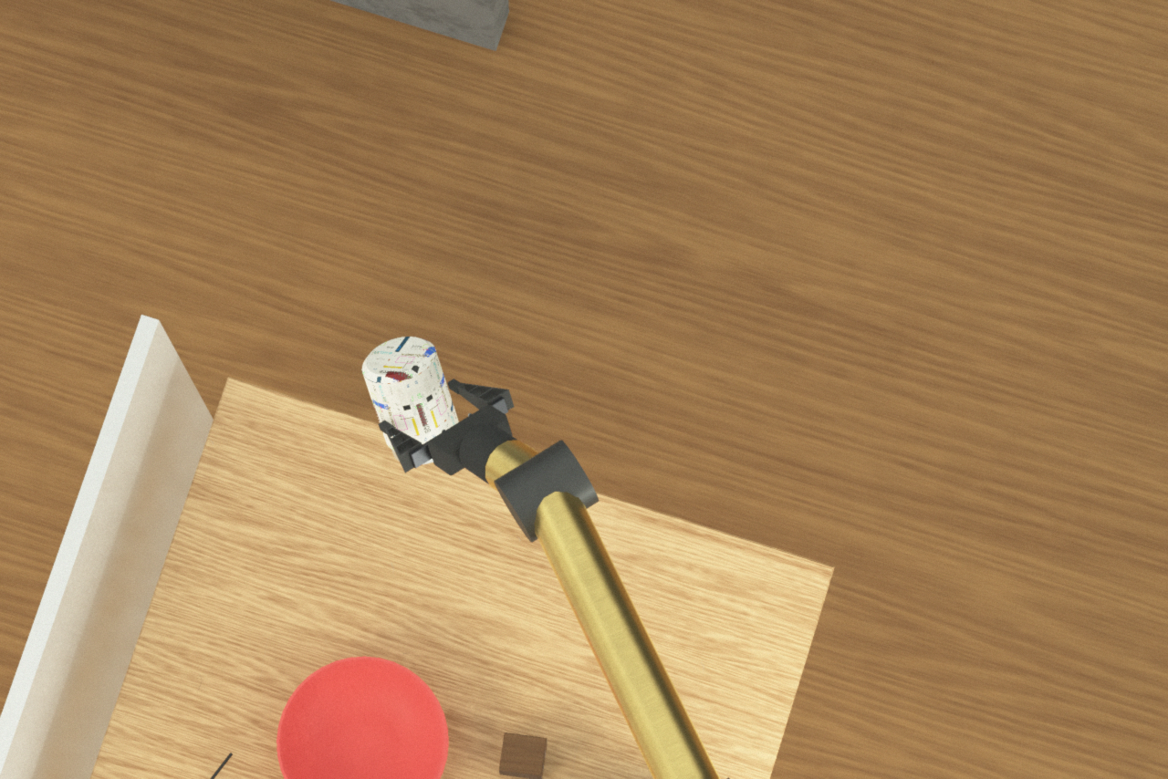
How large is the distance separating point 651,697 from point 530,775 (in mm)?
516

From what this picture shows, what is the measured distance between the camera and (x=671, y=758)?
3.272 metres

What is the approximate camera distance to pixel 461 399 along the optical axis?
15.971 ft

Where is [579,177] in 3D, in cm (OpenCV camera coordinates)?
(-0.6, -30.0, 493.1)

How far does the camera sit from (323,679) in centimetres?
381.9

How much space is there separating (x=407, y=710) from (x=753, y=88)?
1431 millimetres

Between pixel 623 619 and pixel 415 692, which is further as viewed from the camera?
pixel 415 692

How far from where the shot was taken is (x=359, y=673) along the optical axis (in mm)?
3829

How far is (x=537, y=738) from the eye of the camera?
378.9cm

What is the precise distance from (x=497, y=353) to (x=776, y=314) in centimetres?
39.4

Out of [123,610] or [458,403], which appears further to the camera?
[458,403]

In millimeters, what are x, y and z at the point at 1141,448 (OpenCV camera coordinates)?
(776, 82, 4857)

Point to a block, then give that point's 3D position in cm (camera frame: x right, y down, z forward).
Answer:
(523, 756), at (-6.6, 39.9, 378.5)

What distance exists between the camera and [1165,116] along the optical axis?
16.241ft

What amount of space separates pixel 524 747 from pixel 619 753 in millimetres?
119

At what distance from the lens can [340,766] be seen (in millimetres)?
3835

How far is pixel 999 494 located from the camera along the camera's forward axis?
4.844 metres
